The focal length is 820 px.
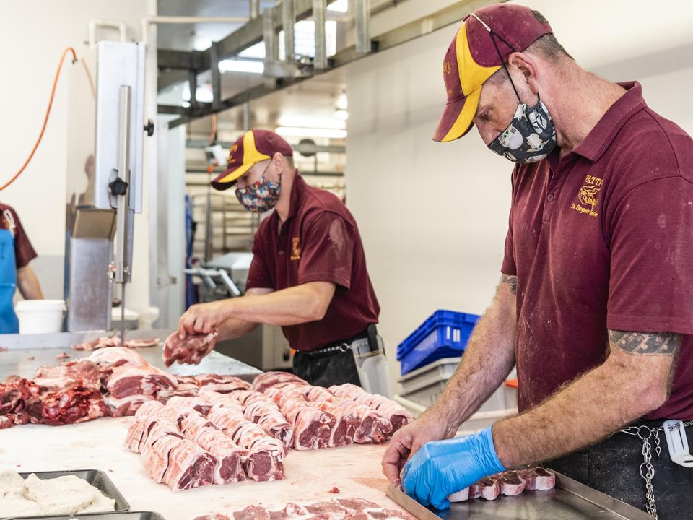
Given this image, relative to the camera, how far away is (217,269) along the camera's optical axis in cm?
1129

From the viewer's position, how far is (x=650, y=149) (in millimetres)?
1944

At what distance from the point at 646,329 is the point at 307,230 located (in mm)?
2264

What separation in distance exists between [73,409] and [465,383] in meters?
1.37

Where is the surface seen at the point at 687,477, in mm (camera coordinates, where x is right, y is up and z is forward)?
(870, -555, 2060)

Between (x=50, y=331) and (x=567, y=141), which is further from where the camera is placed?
(x=50, y=331)

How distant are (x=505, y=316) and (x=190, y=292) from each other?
10151 mm

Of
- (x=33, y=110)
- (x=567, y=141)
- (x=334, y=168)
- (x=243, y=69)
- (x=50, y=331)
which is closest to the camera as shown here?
(x=567, y=141)

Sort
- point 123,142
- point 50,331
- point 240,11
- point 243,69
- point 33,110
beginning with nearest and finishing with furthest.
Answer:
point 123,142 → point 50,331 → point 33,110 → point 240,11 → point 243,69

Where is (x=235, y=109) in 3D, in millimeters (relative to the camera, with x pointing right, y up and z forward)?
(-2031, 2763, 15135)

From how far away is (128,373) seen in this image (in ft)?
10.4

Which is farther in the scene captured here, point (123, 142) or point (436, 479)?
point (123, 142)

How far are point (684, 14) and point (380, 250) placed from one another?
3895 mm

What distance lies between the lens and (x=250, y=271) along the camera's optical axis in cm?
437

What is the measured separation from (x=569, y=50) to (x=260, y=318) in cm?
271

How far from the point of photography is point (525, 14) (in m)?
2.15

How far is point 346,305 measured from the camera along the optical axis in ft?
13.2

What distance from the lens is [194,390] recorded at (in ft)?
10.5

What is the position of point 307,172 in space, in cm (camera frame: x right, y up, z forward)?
(-78, 175, 1656)

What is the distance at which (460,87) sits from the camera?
2207 millimetres

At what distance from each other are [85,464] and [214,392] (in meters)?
0.72

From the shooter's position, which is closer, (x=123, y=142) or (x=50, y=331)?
(x=123, y=142)

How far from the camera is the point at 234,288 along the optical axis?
33.1 feet
